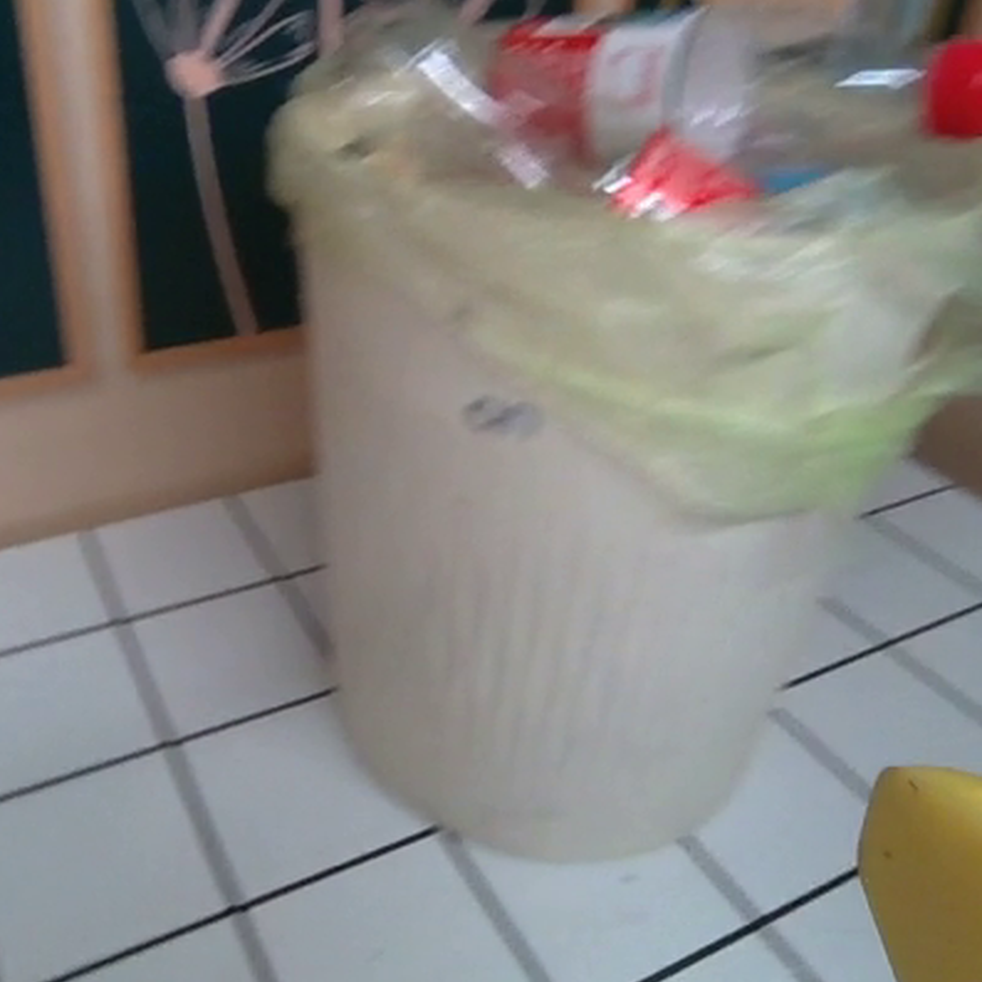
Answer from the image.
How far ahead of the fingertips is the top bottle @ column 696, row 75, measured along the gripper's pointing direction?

Approximately 32.1 cm.

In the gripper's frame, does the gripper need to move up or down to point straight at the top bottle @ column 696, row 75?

You'd move up.

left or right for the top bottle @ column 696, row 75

From what I can see, right.

